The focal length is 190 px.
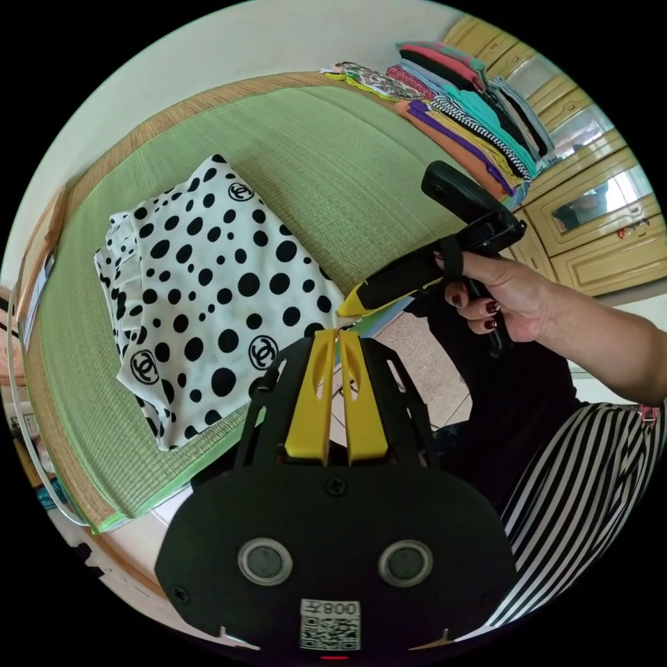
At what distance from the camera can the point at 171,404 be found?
0.181 meters

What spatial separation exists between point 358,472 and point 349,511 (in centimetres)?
1.2

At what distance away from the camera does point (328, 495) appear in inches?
1.77

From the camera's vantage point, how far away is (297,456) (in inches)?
2.42

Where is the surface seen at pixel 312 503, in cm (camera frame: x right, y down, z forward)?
(-0.7, 4.5, 4.3)

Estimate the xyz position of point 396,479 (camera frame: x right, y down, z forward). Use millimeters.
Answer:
(17, 41, 48)

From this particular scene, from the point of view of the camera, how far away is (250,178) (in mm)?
246

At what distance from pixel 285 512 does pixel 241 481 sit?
0.055 ft

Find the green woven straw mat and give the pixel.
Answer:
(333, 153)

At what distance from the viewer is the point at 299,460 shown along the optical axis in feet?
0.200

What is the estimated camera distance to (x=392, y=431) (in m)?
0.068

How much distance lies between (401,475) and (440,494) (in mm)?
14

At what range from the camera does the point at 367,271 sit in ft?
0.870

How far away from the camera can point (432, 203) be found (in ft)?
0.938
